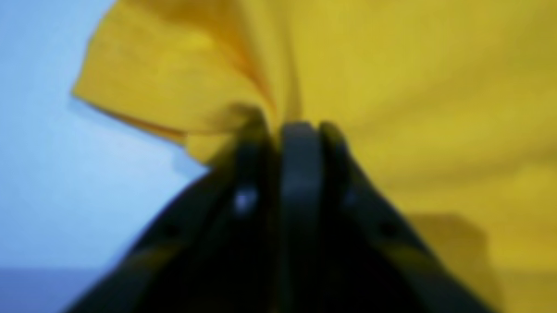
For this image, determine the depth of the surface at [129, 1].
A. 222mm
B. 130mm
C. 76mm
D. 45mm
B. 130mm
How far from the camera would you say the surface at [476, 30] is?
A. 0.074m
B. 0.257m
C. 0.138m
C. 0.138m
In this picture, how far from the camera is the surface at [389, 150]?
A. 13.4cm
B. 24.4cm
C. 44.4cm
A. 13.4cm
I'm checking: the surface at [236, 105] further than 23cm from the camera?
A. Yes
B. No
B. No
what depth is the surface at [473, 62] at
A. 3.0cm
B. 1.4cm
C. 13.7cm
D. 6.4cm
C. 13.7cm
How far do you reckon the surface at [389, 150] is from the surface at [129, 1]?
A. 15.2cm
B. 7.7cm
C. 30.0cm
B. 7.7cm
